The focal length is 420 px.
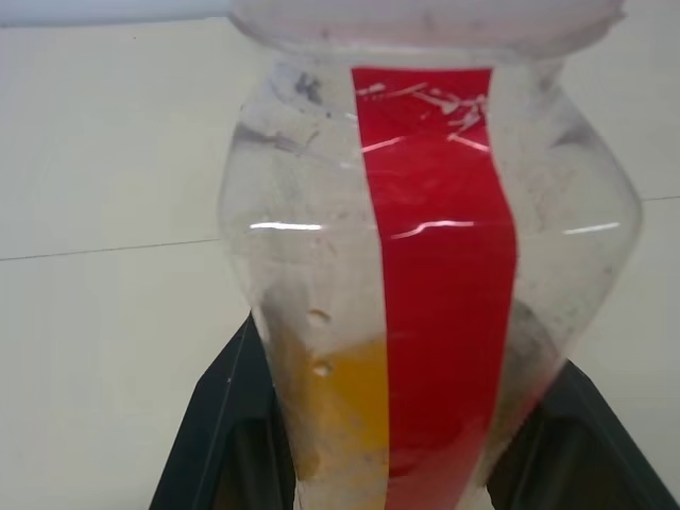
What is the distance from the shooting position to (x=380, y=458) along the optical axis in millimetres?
62

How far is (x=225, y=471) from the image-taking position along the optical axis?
0.057 metres

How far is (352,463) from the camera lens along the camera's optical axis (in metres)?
0.063

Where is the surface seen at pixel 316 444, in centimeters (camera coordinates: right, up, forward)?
(-0.4, -2.9, 6.5)

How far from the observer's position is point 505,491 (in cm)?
6.8

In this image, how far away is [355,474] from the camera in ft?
0.209

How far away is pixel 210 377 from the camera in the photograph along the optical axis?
6.8 centimetres

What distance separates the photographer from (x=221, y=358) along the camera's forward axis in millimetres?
72

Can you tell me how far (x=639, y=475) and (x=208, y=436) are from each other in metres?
0.060

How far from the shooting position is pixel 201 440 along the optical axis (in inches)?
2.30

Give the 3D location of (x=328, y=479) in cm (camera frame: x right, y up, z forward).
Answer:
(-0.2, -3.5, 6.6)

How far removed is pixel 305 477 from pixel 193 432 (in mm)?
20

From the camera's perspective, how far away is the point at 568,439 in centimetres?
6.3

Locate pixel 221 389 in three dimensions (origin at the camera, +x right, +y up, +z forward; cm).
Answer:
(-1.9, -2.1, 6.5)
